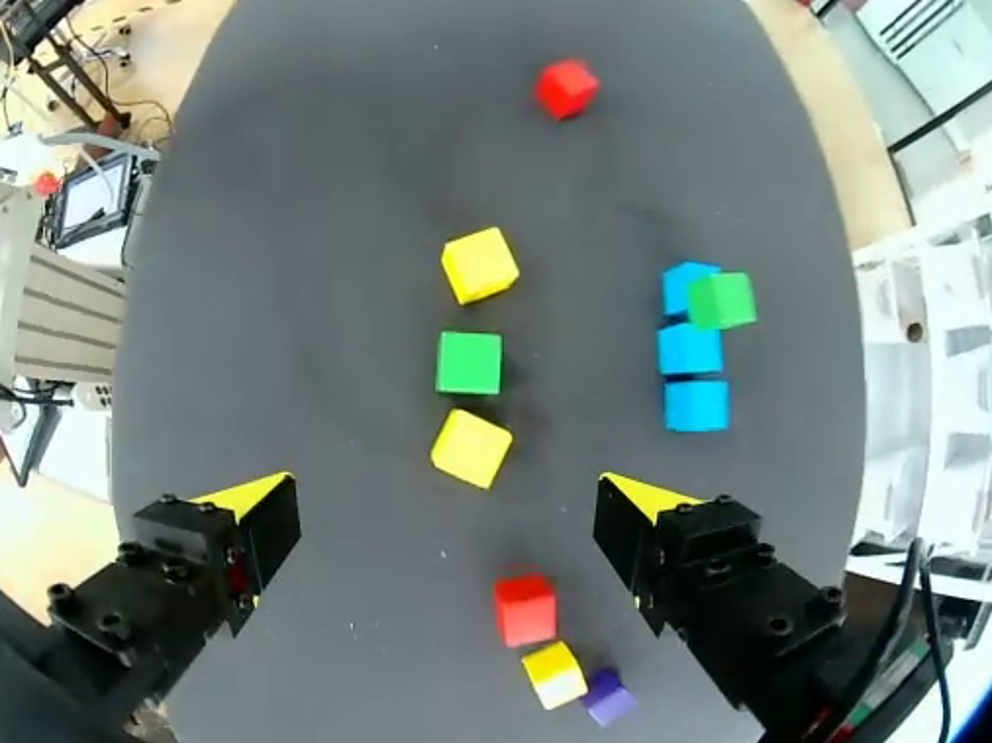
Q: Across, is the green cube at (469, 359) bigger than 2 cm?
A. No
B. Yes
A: B. Yes
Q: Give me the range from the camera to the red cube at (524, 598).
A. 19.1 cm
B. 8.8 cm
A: A. 19.1 cm
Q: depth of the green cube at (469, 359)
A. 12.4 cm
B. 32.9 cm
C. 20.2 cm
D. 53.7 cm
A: C. 20.2 cm
